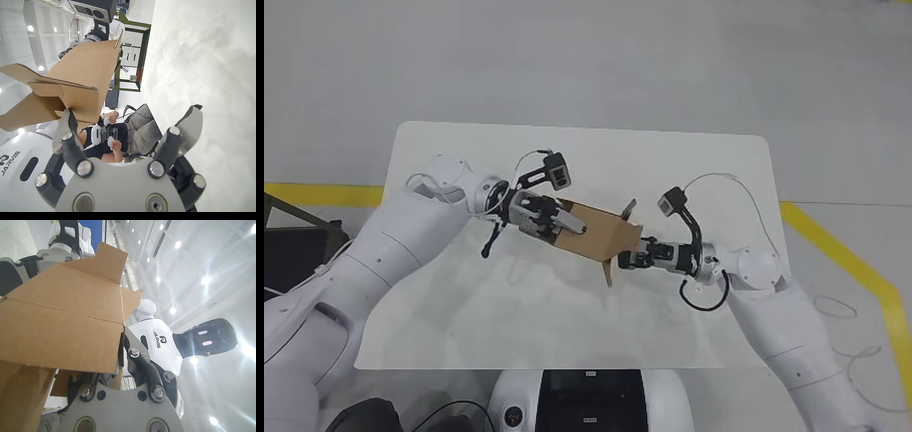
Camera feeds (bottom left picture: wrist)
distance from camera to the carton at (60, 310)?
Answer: 2.6 in
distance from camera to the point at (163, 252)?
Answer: 180.3 in
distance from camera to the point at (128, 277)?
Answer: 234.7 in
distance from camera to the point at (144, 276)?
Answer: 221.0 in
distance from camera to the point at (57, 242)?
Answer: 6.8 in
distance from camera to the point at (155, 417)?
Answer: 1.9 in
